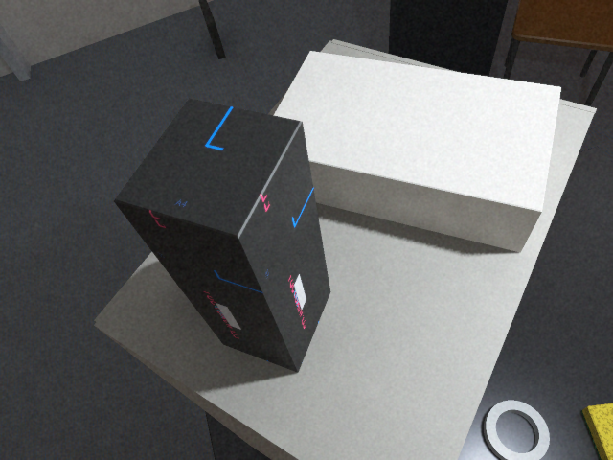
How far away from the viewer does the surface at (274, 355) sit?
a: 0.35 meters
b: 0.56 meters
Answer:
a
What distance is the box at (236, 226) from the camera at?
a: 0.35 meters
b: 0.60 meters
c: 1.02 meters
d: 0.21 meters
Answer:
d
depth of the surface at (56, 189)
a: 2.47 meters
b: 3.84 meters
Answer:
a
